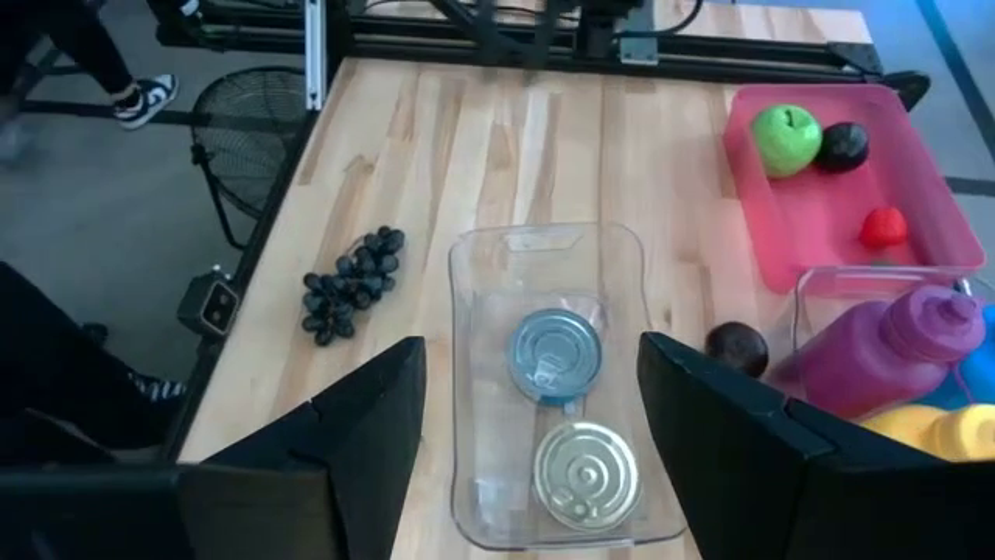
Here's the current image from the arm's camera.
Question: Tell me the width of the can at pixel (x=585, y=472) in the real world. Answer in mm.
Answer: About 82 millimeters, judging by the image.

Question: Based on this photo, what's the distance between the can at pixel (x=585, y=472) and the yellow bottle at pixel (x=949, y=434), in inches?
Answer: It comes to 9.1 inches.

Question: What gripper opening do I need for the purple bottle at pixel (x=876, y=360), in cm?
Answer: That'd be about 7.1 centimeters.

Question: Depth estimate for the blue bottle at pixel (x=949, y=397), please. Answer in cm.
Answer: The camera is 36.4 centimeters from the blue bottle at pixel (x=949, y=397).

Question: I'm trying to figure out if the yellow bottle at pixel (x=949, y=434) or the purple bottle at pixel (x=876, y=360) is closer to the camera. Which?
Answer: The closer one is the yellow bottle.

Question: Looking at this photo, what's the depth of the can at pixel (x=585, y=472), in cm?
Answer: 40.0 centimeters, roughly.

